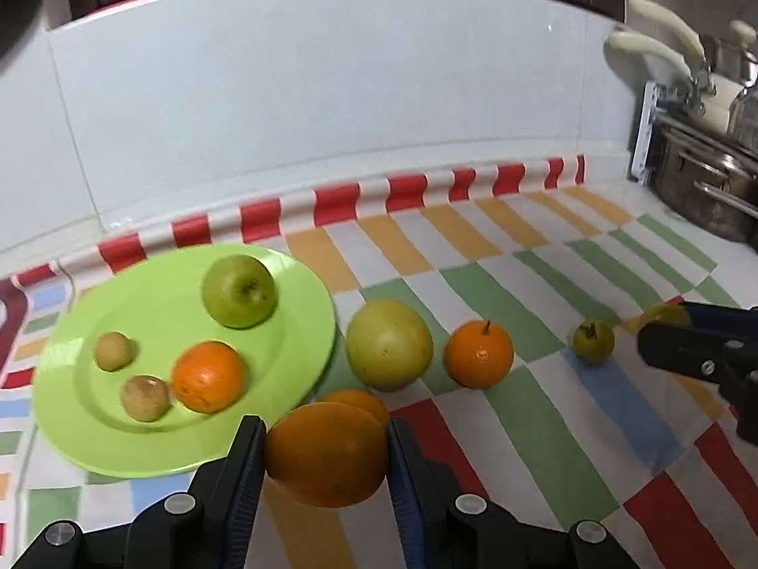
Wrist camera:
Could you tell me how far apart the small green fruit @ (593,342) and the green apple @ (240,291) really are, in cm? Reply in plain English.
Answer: As the crow flies, the small green fruit @ (593,342) to the green apple @ (240,291) is 23.0cm.
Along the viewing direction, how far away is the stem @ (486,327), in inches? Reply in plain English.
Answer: The stem @ (486,327) sits 8.5in from the camera.
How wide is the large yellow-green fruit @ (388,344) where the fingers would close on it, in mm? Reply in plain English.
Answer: The estimated width of the large yellow-green fruit @ (388,344) is 49mm.
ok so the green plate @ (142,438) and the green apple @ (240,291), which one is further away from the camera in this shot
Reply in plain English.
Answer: Of the green plate @ (142,438) and the green apple @ (240,291), the one farther from the camera is the green apple.
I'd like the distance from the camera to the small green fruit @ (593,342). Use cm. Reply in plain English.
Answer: Seen from the camera, the small green fruit @ (593,342) lies at a depth of 22.1cm.
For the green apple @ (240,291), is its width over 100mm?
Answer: no
